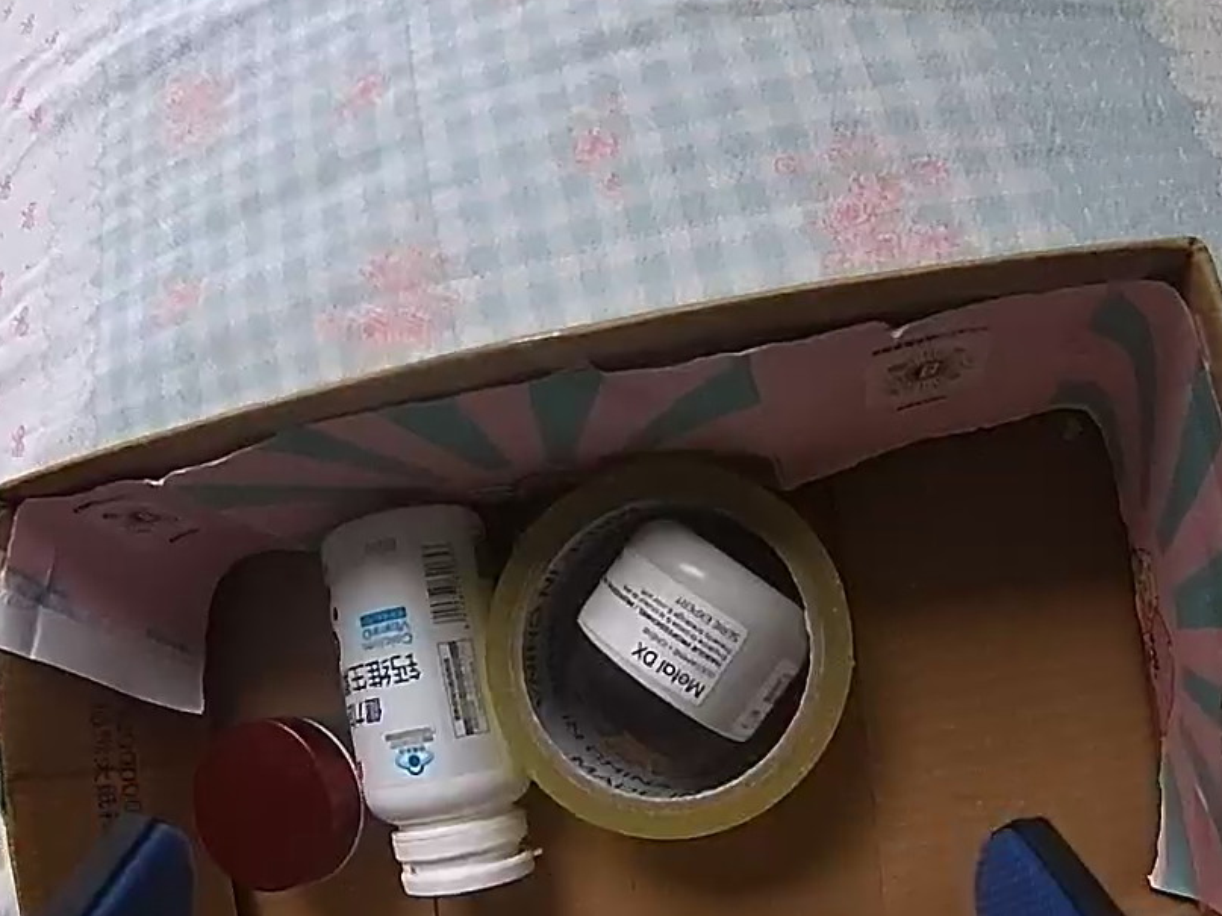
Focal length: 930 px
For grasp planning: is the width of the white jar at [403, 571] less than 90 mm? Return a boolean. True
Determine whether the white jar must move left or right to become horizontally centred in the image. right
